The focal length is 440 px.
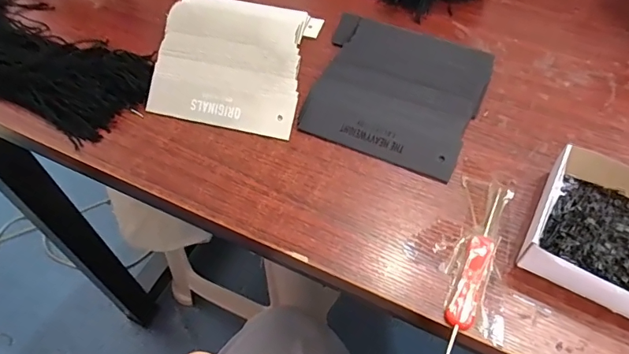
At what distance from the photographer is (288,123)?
35.9 centimetres

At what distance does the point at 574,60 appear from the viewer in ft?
1.393

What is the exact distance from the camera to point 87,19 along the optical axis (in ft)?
1.605

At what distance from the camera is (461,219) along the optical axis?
0.308 meters

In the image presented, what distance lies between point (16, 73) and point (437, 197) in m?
0.356

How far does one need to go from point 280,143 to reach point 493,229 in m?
0.172

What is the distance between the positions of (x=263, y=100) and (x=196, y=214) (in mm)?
110

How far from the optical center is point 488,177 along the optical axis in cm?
33.3

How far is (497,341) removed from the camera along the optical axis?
0.256m

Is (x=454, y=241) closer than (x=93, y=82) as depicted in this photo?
Yes

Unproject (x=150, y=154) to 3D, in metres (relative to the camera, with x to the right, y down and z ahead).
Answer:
(-0.127, -0.017, 0.345)

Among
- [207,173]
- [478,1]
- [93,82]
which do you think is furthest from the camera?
[478,1]

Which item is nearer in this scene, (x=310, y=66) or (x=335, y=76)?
(x=335, y=76)

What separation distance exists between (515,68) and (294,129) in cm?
21.8

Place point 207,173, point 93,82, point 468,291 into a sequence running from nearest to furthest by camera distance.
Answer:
point 468,291
point 207,173
point 93,82

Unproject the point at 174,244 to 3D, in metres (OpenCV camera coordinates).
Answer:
(-0.226, 0.110, 0.715)

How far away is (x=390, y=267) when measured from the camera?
28.5 centimetres

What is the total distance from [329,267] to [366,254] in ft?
0.088

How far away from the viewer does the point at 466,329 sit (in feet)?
0.855

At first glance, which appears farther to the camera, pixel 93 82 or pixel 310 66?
pixel 310 66

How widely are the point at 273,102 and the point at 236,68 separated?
4.9 cm

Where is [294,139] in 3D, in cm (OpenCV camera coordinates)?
(-1.6, -3.0, 36.0)

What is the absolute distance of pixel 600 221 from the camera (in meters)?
0.302
